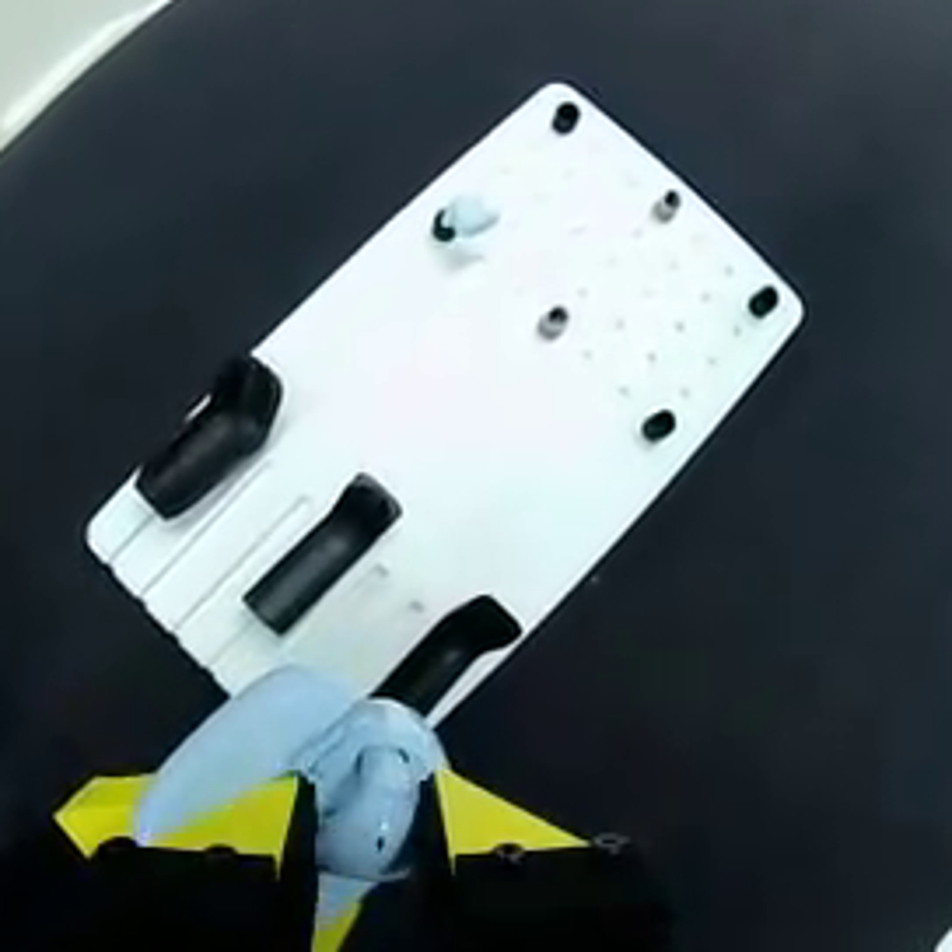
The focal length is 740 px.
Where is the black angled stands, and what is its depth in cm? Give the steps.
Position in the image: (334, 551)
Edges: (261, 622), (382, 491)
Size in pixels = √((382 − 261)² + (622 − 491)²) = 178 px
Real size ≈ 6.5 cm
Depth = focal length × real size ÷ size in pixels = 740 × 6.5 ÷ 178 = 27.0 cm
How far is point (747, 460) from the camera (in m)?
0.30
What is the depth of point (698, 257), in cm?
29.5
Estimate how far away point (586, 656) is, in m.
0.29
